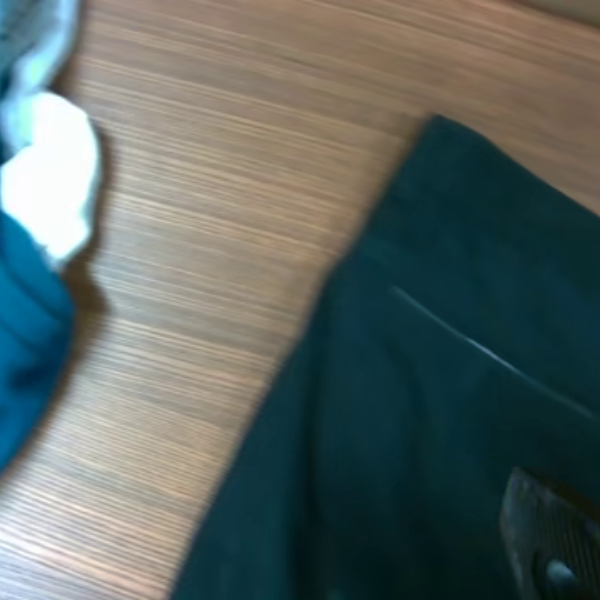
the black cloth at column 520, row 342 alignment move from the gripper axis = 5.9 in right, 3.0 in down
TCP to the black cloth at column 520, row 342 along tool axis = 7.1 in
